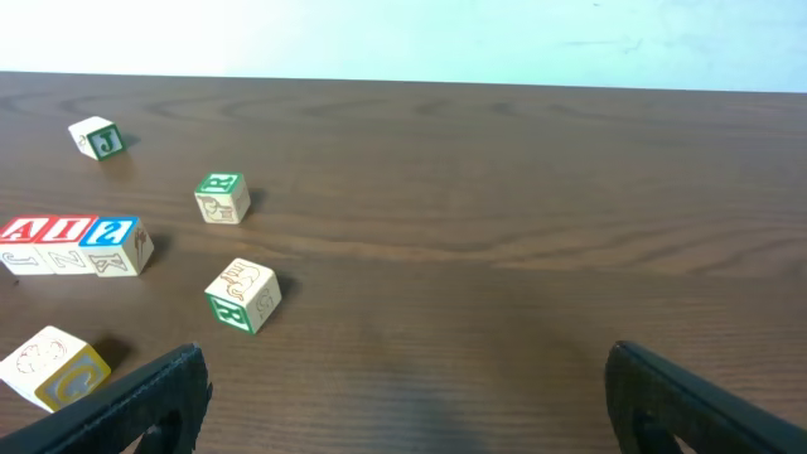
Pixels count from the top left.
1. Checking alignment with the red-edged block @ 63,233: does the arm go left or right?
left
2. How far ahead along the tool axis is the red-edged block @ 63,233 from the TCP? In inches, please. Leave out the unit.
6.9
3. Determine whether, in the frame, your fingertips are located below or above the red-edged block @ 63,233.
below
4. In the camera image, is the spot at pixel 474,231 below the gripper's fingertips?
no
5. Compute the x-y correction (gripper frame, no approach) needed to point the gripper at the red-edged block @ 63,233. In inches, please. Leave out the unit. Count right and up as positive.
-9.0, -1.9
